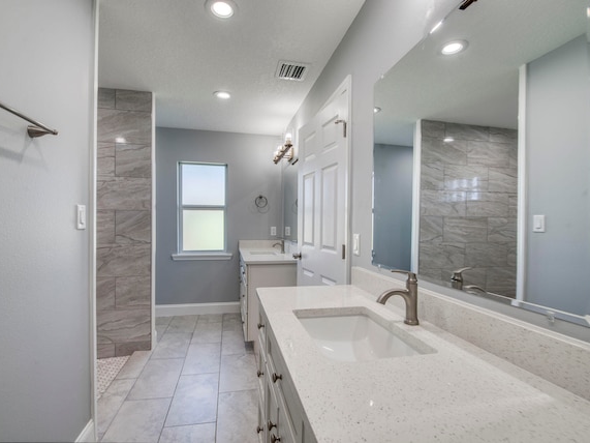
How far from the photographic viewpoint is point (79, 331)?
1.33 metres

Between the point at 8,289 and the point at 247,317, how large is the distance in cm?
187

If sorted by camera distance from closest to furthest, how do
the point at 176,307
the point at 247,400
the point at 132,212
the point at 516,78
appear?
the point at 516,78
the point at 247,400
the point at 132,212
the point at 176,307

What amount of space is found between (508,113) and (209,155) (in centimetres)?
348

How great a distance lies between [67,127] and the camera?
1234 mm

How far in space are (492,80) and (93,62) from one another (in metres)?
1.86

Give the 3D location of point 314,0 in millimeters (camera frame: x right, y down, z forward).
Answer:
(104, -1224, 1490)

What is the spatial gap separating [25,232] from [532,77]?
1699mm

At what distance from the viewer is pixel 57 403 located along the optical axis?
3.73 feet

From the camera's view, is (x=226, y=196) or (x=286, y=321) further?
(x=226, y=196)

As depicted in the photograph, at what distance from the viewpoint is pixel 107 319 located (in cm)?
250

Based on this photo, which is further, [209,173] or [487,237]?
[209,173]

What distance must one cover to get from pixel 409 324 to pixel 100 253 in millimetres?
2743

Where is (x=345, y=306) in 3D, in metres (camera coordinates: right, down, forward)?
(0.21, 0.36, 1.13)

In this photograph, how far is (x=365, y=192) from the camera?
149 cm

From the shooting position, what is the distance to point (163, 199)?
354 centimetres

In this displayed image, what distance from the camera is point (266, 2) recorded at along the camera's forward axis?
59.3 inches

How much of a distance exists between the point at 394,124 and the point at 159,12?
1541 millimetres

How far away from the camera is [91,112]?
4.68 feet

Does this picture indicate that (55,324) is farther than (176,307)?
No

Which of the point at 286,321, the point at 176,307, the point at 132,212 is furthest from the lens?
the point at 176,307

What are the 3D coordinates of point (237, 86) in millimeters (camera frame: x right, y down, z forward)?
(-543, -1248, 2453)

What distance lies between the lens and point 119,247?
2.54m
